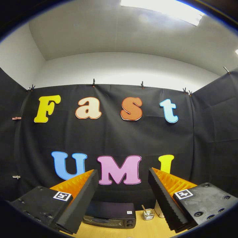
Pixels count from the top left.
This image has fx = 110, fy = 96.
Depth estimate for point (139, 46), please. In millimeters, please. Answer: 1461 millimeters.
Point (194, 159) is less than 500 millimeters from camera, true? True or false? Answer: False.
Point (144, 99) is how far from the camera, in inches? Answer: 36.4 inches.
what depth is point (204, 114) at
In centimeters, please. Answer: 80.3 centimeters.
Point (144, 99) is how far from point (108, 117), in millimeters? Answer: 380 millimeters.
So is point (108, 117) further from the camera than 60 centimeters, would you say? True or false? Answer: True.
